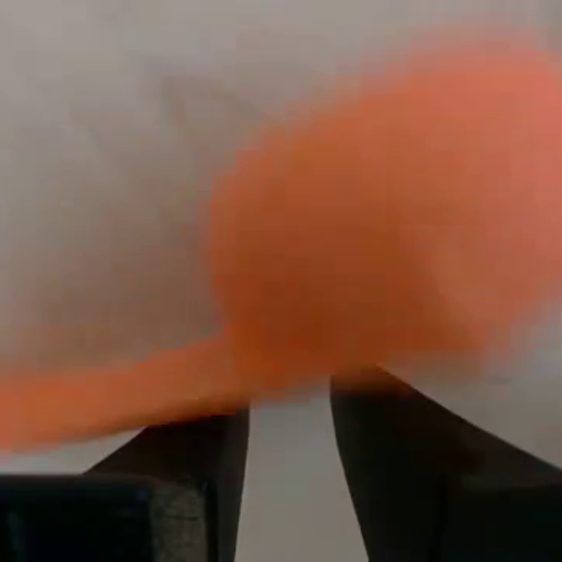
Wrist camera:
If this photo is mirrored horizontally, which side of the handle at 50,397 will the orange cup at 423,220 be on, left or right?
Left
With the camera turned upside down around its lens axis, which side of the handle at 50,397 would the orange cup at 423,220 be on, right or left?
Left
